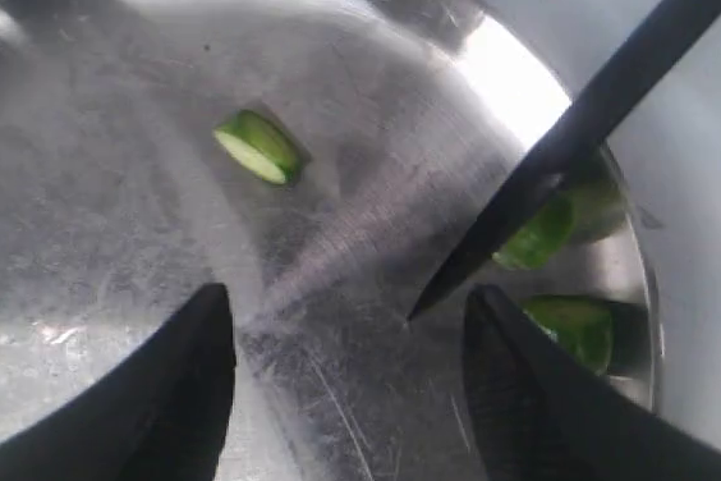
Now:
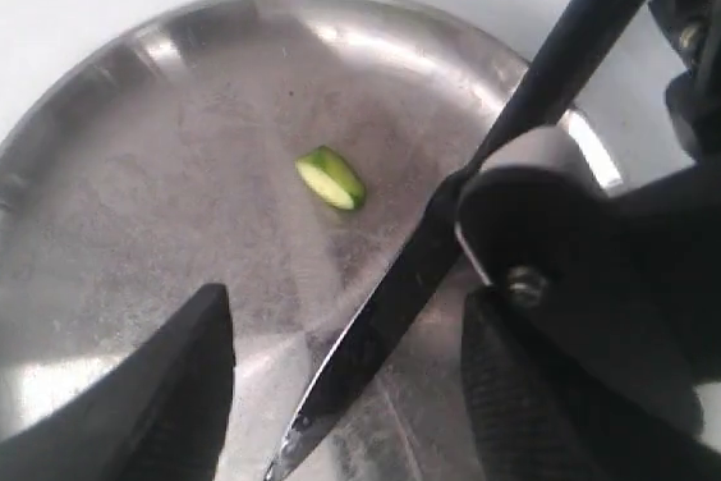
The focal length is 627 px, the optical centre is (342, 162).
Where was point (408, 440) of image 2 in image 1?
[357, 444]
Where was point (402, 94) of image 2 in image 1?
[339, 44]
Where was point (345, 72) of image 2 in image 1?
[272, 19]
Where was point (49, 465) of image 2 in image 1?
on the gripper
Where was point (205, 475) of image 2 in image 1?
on the gripper
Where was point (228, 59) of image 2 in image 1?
[128, 7]
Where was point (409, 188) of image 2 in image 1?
[351, 155]
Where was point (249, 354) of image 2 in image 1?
hidden
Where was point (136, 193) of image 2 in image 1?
[22, 174]
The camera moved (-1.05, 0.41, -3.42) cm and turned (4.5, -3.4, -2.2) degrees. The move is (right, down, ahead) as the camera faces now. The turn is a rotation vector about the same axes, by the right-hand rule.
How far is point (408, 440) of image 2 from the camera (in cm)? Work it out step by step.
In image 1: (357, 444)
Lens distortion: small
Without the rotation = (357, 444) rotated by (-4.5, 3.4, 2.2) degrees = (383, 508)
Disparity in y = 508 - 440 = 68 px
Pixels from centre = 508 - 162 = 346 px
Depth = (focal length * move down - pixels from centre * move ahead) / disparity = (627 * 0.41 - 346 * (-3.42)) / 68 = (257.07 - (-1183.32)) / 68 = 1440.39 / 68 = 21.2 cm
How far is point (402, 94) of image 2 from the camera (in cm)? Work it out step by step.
In image 1: (339, 44)
Lens distortion: small
Without the rotation = (339, 44) rotated by (-4.5, 3.4, 2.2) degrees = (380, 95)
Disparity in x = 380 - 402 = -22 px
Pixels from centre = 380 - 342 = 38 px
Depth = (focal length * move right - pixels from centre * move ahead) / disparity = (627 * (-1.05) - 38 * (-3.42)) / (-22) = (-658.35 - (-129.96)) / (-22) = -528.39 / (-22) = 24.0 cm
